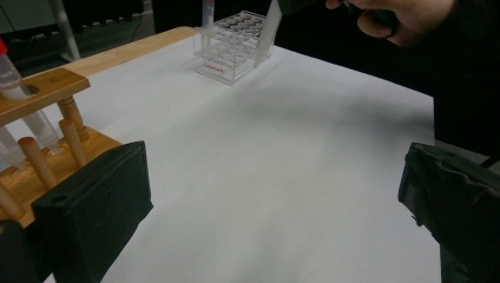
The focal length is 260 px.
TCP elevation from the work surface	13.3 cm.
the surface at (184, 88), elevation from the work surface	0.0 cm.
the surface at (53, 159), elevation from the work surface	1.6 cm.
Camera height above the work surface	21.2 cm.
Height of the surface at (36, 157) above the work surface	6.0 cm.
